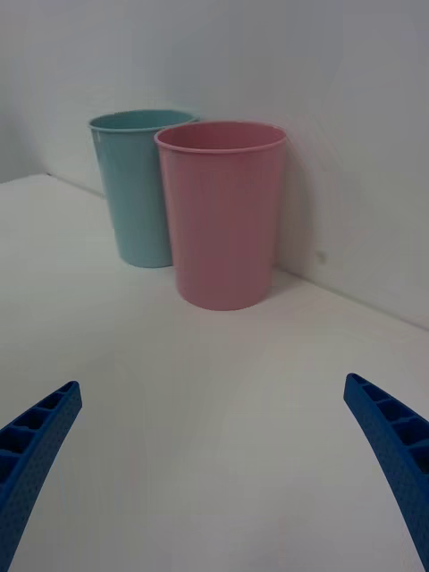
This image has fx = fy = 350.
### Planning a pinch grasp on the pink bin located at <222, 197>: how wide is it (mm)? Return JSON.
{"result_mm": 143}

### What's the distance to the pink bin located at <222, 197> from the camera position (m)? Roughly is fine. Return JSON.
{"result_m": 0.40}

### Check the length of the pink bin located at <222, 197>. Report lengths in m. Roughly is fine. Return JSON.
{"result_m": 0.27}

